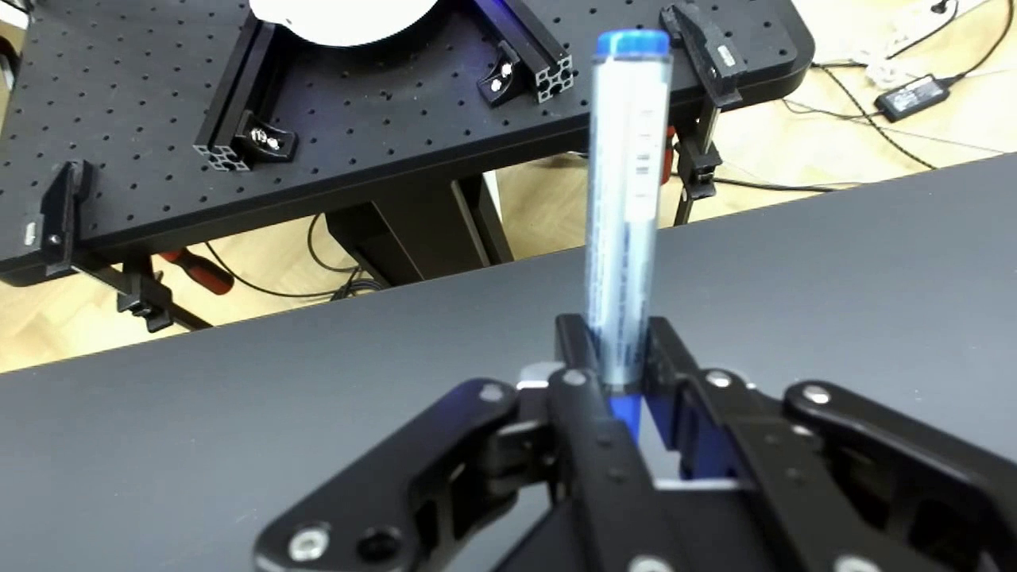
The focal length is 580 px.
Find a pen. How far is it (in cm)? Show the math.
Position in the image: (628, 183)
Edges: (587, 229), (656, 235)
Size in the image = √((656 - 587)² + (235 - 229)²) = 69 px
Actual size ≈ 1.7 cm
Depth = focal length × actual size / size in the image = 580 × 1.7 / 69 = 14.3 cm
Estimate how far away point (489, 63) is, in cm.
46.7
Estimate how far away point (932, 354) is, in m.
0.364
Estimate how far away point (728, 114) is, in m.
1.395
